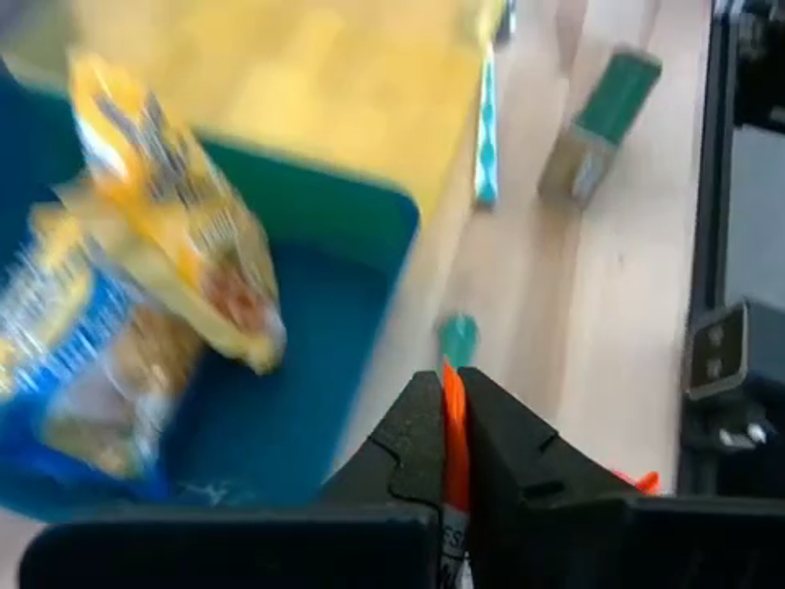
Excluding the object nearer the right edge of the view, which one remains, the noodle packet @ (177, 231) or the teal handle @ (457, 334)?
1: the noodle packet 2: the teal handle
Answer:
1: the noodle packet
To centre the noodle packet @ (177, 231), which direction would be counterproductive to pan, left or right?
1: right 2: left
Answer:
1: right
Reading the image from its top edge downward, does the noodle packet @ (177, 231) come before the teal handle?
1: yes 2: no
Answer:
1: yes
